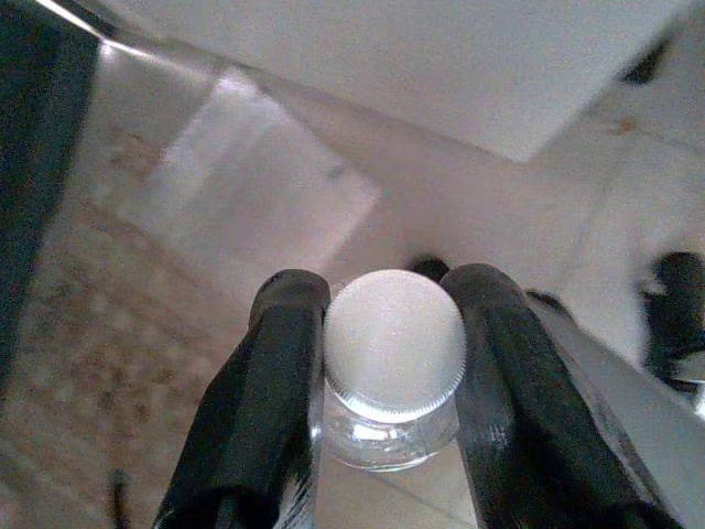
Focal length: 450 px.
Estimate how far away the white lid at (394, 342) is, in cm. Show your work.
Physical size ≈ 2.9 cm
Opposite edges: (394, 270), (394, 422)
Size in the image = 422 − 270 = 152 px
Depth = focal length × physical size / size in the image = 450 × 2.9 / 152 = 8.6 cm
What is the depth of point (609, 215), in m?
0.585
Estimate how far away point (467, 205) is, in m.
0.613
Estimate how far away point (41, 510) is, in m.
0.805
